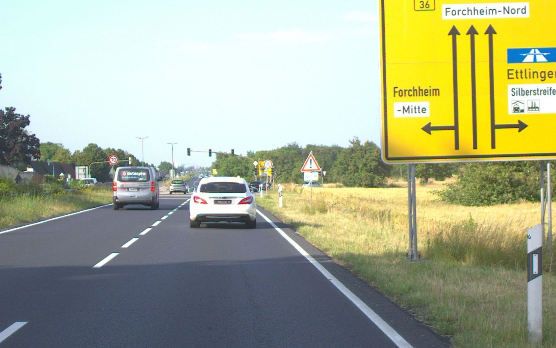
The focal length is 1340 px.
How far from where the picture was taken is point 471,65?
78.3ft

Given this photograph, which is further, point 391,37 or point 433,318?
point 391,37

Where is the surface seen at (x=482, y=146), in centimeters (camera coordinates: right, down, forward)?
(362, -49, 2390)

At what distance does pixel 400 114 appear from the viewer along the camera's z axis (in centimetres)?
2385

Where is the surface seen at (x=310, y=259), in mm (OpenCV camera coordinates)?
(557, 1479, 23439)

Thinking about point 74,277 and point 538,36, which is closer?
point 74,277

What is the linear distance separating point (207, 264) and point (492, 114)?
19.4ft

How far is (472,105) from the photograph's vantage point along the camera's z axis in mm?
23909

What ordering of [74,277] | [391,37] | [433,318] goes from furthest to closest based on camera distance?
[391,37] > [74,277] > [433,318]

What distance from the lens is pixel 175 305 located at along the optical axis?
15.2 meters

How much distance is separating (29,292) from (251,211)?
19406 mm

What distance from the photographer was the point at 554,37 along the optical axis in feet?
78.5

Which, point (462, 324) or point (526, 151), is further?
point (526, 151)

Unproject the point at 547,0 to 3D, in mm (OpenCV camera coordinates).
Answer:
(4775, -3053, 23924)

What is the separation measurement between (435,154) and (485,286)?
6.87m

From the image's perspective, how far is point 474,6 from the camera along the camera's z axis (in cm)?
2388

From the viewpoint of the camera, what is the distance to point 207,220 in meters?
36.7

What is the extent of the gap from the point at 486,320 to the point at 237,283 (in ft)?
18.6

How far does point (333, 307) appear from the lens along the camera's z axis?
49.1 feet

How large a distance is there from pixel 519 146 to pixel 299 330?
11961mm

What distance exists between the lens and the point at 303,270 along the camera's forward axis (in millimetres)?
20464

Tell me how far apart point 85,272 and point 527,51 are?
9.03 metres

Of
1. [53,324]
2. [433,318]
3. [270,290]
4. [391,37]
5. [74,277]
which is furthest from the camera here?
[391,37]
